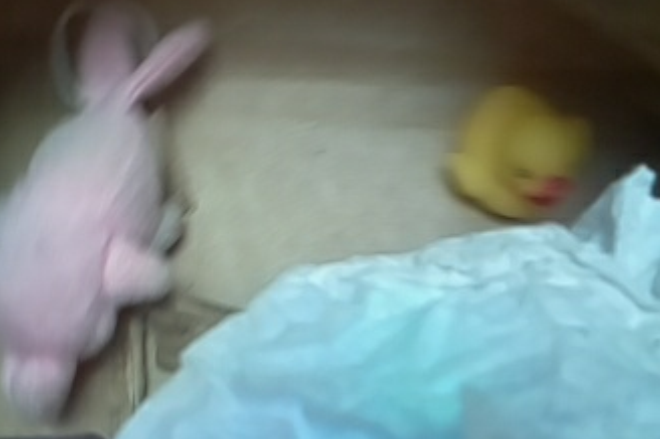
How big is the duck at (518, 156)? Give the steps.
Actual size ≈ 3.1 cm
Edge pixels: (491, 211), (546, 101)
Size in pixels = √((546 - 491)² + (211 - 101)²) = 123 px
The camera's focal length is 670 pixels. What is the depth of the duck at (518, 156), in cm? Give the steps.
Distance = focal length · actual size / size in pixels = 670 · 3.1 / 123 = 16.9 cm
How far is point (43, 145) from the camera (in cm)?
16.3
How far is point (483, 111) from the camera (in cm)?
17.2
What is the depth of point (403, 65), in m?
0.185
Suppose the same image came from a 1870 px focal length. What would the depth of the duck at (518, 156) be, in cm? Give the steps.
Distance = focal length · actual size / size in pixels = 1870 · 3.1 / 123 = 47.1 cm
